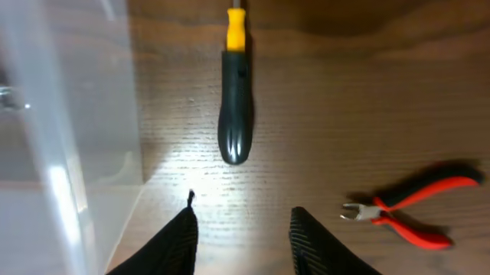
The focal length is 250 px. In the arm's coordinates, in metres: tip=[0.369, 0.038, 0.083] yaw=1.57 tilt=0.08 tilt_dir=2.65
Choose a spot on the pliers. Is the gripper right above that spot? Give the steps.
Pliers: at (446, 178)
Going straight down, the gripper lands at: (239, 147)
Offset right in the picture ≈ 0.162 m
Offset up in the picture ≈ -0.031 m
Picture right, in the arm's axes = (cos(yaw), sin(yaw)) = (cos(1.57), sin(1.57)) = (0.001, 1.000)
Picture up, in the arm's axes = (-sin(yaw), cos(yaw)) = (-1.000, 0.001)
Move = offset right × picture right + offset up × picture up = 0.162 × (0.001, 1.000) + (-0.031) × (-1.000, 0.001) = (0.031, 0.162) m
New position = tip + move = (0.369, 0.038) + (0.031, 0.162) = (0.400, 0.200) m
Length of the move = √(0.031² + 0.162²) = 0.165 m
Lined up (within 0.02 m)? 0.165 ≥ 0.02, so no
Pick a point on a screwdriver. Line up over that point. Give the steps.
Screwdriver: at (235, 122)
Going straight down, the gripper lands at: (239, 147)
Offset right in the picture ≈ -0.002 m
Offset up in the picture ≈ 0.017 m
Picture right, in the arm's axes = (cos(yaw), sin(yaw)) = (cos(1.57), sin(1.57)) = (0.001, 1.000)
Picture up, in the arm's axes = (-sin(yaw), cos(yaw)) = (-1.000, 0.001)
Move = offset right × picture right + offset up × picture up = -0.002 × (0.001, 1.000) + 0.017 × (-1.000, 0.001) = (-0.017, -0.002) m
New position = tip + move = (0.369, 0.038) + (-0.017, -0.002) = (0.352, 0.036) m
Length of the move = √((-0.017)² + (-0.002)²) = 0.017 m
Lined up to begin with (within 0.02 m)? 0.017 < 0.02, so yes
